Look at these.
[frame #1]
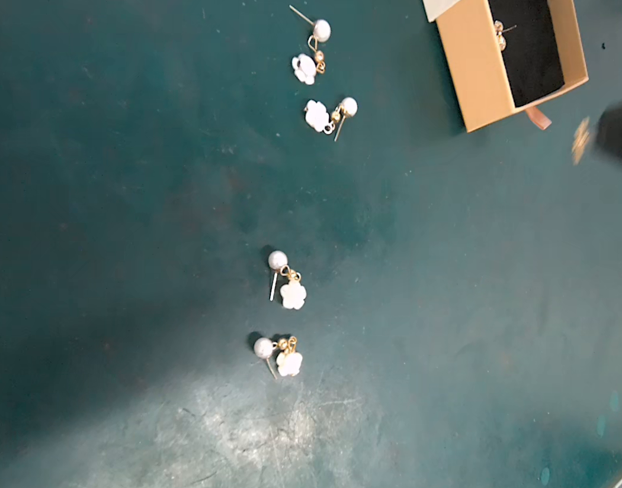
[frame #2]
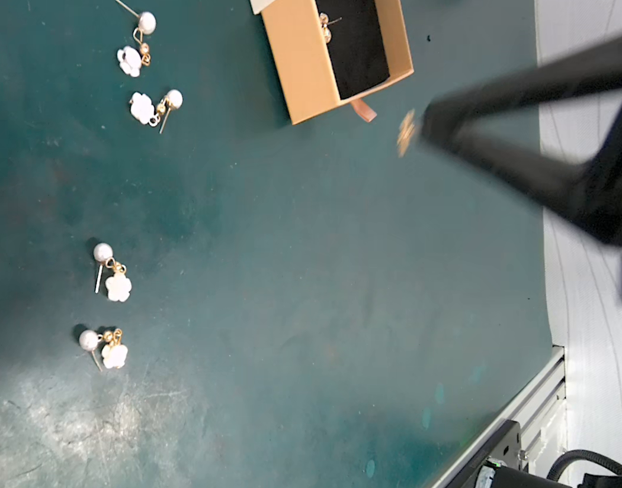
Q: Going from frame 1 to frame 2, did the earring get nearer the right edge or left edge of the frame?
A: left edge
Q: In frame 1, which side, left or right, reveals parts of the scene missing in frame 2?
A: left
